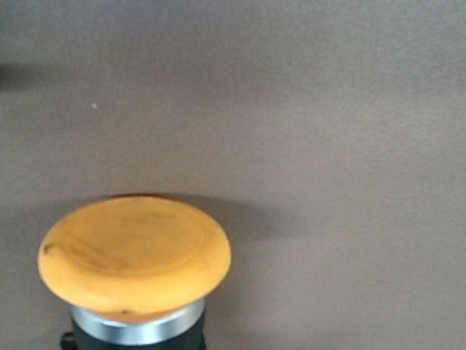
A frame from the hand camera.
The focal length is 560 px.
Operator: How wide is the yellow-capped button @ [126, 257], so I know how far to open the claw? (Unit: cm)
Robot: ~3.8 centimetres
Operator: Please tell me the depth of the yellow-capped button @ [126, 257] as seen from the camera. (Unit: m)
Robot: ~0.108 metres
